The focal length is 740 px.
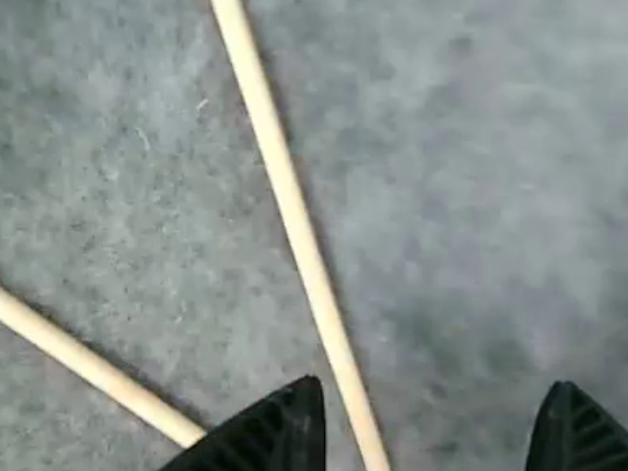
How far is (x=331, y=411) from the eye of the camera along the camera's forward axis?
187 millimetres

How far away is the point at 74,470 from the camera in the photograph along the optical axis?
185 millimetres

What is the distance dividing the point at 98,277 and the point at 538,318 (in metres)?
0.109

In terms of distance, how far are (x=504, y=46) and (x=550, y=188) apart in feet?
0.118

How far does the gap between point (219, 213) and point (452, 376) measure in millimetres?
72

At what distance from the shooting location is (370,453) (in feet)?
0.615

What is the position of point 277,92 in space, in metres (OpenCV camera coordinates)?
(-0.008, -0.033, 0.173)

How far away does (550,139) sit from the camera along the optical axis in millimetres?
179

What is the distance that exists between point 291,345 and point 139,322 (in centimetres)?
3.6

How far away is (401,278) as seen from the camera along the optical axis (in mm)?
182

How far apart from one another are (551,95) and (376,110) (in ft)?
0.141

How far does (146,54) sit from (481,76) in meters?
0.076

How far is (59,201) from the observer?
0.174 meters

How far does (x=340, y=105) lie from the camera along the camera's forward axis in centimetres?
17.4

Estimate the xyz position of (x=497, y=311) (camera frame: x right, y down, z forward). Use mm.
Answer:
(47, 19, 185)

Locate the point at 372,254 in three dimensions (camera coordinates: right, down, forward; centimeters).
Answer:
(1.4, 0.5, 18.0)

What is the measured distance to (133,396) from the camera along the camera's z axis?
0.181 meters

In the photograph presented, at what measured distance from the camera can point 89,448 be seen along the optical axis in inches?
7.26
